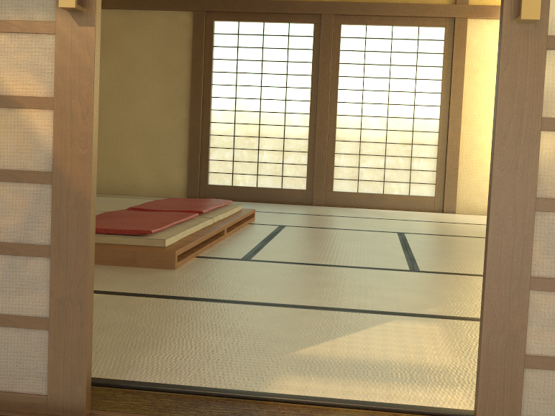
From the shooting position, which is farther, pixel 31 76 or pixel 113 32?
pixel 113 32

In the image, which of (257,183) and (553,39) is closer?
(553,39)

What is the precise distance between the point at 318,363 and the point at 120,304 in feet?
3.32

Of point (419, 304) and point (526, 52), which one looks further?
point (419, 304)

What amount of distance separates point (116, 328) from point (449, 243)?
3.11 m

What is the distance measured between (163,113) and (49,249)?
20.6 ft

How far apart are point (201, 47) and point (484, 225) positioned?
12.5 feet

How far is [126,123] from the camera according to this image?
7.77 m

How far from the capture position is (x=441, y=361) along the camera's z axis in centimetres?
211

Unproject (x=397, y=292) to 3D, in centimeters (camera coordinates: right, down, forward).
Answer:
(58, 41, 310)

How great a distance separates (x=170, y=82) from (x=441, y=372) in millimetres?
6252

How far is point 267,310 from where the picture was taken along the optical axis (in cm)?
269

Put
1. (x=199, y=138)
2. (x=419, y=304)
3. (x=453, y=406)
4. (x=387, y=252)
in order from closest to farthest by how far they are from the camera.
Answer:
1. (x=453, y=406)
2. (x=419, y=304)
3. (x=387, y=252)
4. (x=199, y=138)

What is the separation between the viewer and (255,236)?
4773 mm

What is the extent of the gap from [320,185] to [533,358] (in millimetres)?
6044

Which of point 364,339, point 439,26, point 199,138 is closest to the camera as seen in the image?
point 364,339

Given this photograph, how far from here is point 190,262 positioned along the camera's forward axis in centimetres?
366

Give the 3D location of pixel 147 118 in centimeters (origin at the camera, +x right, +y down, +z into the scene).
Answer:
(-156, -109, 773)

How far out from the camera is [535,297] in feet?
4.70

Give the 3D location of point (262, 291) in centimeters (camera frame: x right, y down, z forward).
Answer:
(-7, 39, 302)

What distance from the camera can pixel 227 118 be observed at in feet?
24.9

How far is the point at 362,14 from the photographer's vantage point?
7187mm

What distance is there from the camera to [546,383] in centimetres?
145
